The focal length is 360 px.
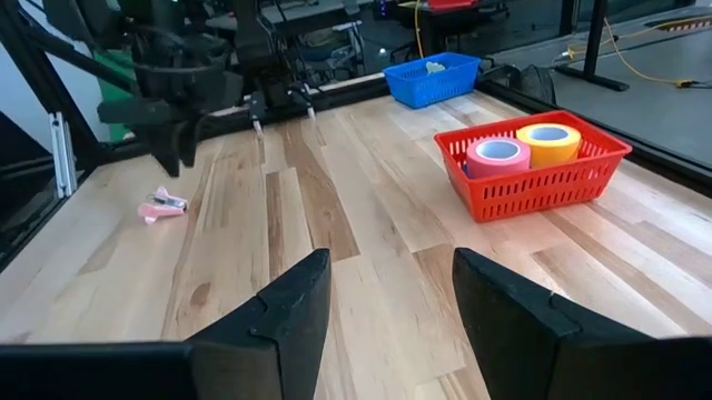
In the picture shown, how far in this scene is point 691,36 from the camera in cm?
349.2

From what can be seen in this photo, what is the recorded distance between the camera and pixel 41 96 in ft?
1.945

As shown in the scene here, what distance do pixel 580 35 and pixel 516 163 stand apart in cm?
463.0

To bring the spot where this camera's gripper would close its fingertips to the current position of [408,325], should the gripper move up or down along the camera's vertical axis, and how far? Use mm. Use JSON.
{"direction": "down", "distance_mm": 74}

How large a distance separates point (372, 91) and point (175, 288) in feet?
1.777

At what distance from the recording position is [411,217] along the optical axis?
0.381 meters

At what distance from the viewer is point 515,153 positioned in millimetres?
348

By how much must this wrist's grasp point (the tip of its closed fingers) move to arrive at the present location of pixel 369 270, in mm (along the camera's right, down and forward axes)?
(-2, 44, 216)

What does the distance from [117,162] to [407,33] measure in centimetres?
331.1

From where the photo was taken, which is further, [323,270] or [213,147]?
[213,147]

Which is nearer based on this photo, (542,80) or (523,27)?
(542,80)

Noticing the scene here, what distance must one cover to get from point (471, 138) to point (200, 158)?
456 mm

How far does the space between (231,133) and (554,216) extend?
585mm

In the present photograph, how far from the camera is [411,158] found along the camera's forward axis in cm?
49.4

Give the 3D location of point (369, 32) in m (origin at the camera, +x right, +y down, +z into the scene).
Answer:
(0.090, -1.619, 3.467)

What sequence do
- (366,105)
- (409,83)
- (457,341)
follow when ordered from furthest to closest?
(366,105), (409,83), (457,341)

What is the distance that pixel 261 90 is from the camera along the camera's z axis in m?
0.696

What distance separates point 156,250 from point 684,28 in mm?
4975

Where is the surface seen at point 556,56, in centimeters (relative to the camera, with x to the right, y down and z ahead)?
(193.6, -143.3, 354.3)

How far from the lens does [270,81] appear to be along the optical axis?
685mm

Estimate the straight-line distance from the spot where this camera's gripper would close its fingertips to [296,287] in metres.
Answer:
0.038

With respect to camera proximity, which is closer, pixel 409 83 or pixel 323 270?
pixel 323 270

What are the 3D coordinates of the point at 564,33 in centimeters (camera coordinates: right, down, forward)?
(242.1, -198.7, 425.7)

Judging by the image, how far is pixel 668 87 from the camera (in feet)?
8.573

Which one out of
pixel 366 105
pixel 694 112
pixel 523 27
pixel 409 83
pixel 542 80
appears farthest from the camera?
pixel 523 27

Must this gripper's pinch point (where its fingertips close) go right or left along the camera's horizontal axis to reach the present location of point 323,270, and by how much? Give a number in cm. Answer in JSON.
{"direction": "left", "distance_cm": 2.0}

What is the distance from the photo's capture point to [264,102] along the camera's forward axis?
71.2 cm
